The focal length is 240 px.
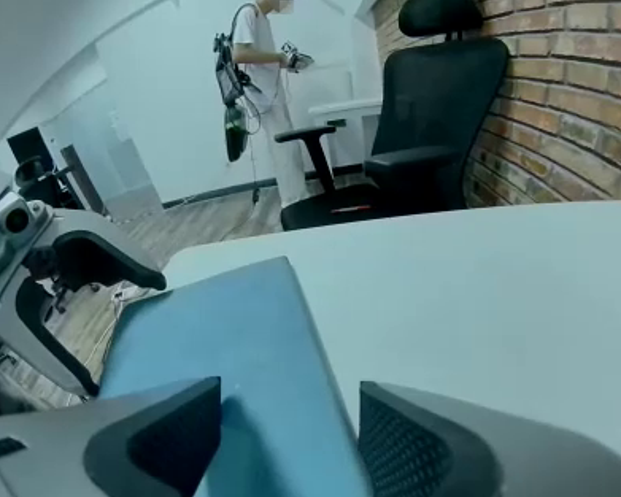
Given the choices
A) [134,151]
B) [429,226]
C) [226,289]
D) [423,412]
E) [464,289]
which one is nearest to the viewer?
[423,412]

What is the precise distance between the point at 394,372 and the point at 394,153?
1.465 ft

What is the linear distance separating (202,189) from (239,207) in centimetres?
67.7

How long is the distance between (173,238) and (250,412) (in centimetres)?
228.2

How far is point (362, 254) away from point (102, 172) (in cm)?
390.5

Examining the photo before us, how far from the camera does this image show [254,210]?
212.0 centimetres

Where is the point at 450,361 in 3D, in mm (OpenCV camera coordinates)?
(73, 57, 108)

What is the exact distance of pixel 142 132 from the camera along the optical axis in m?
2.209

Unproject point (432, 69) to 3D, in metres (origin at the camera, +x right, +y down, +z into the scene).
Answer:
(0.411, -0.599, 0.666)

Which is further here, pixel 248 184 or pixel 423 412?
pixel 248 184

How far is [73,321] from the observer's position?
1.306 m

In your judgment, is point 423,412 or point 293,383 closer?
point 423,412

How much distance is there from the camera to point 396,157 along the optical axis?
0.435m

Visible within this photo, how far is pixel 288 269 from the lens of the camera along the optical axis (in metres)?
0.185

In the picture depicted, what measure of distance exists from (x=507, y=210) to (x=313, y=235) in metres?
0.199

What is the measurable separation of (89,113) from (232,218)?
8.287ft

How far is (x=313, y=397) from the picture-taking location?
0.102m

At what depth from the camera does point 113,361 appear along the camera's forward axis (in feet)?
0.435

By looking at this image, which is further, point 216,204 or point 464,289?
point 216,204

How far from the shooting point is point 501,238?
0.176 m

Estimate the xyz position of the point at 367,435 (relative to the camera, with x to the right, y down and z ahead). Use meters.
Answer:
(0.024, 0.074, 0.079)

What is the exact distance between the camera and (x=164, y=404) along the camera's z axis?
55 mm

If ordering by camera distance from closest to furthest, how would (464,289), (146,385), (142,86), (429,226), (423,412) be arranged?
(423,412), (146,385), (464,289), (429,226), (142,86)
